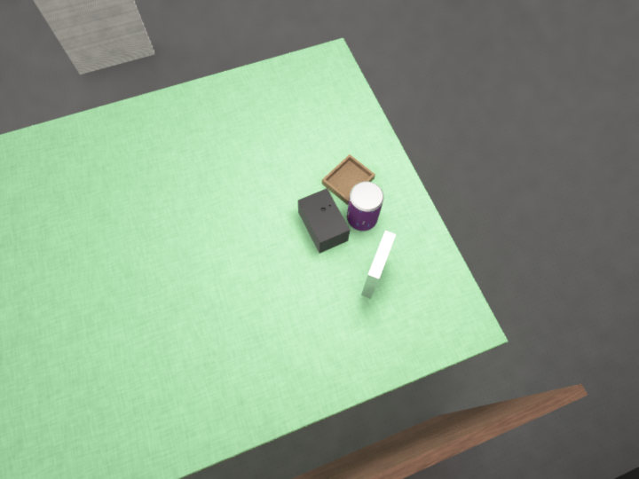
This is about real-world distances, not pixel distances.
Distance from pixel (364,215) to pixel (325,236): 9.7 centimetres
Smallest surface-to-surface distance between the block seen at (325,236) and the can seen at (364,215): 2.0 centimetres
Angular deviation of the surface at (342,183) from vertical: 90 deg
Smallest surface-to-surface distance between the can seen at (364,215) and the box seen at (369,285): 6.5 centimetres
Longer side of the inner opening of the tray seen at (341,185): 8.8 centimetres
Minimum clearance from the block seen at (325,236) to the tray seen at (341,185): 2.6 centimetres
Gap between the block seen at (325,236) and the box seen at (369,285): 7.4 centimetres
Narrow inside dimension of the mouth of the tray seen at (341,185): 7.2 centimetres
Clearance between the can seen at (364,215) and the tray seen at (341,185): 1.1 centimetres
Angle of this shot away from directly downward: 23 deg
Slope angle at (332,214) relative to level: 0 deg
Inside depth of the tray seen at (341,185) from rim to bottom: 1.5 centimetres
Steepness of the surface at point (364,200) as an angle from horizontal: 0 deg
